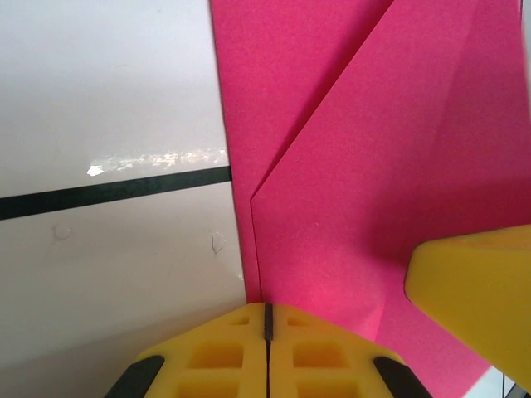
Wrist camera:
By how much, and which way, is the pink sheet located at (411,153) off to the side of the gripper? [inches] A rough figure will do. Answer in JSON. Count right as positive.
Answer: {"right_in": 2}
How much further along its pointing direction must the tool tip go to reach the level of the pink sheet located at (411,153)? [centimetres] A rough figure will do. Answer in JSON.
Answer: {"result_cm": 4}
